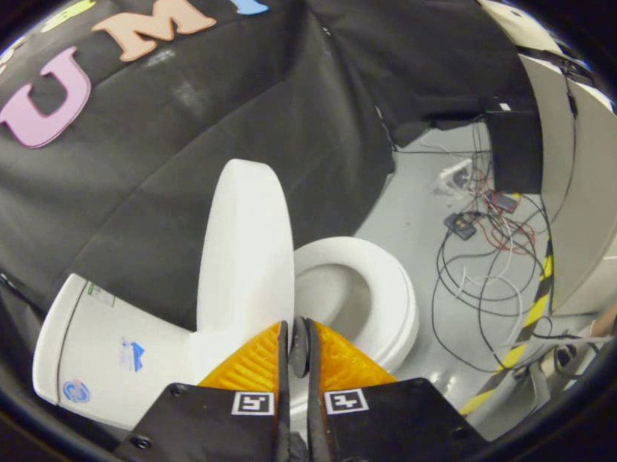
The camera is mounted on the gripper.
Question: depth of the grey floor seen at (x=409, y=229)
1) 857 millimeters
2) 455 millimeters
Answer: 1) 857 millimeters

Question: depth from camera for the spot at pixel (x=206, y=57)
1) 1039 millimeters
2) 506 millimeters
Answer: 2) 506 millimeters

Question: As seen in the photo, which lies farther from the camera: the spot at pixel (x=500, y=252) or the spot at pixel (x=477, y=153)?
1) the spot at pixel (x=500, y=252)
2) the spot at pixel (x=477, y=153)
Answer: 2) the spot at pixel (x=477, y=153)

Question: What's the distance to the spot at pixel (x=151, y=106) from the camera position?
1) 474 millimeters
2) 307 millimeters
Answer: 1) 474 millimeters

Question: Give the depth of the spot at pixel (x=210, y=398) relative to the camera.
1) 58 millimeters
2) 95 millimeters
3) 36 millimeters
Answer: 1) 58 millimeters

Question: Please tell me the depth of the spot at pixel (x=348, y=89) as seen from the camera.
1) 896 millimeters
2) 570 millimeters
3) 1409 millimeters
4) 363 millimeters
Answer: 1) 896 millimeters

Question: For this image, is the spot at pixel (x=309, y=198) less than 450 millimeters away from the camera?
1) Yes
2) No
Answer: 2) No

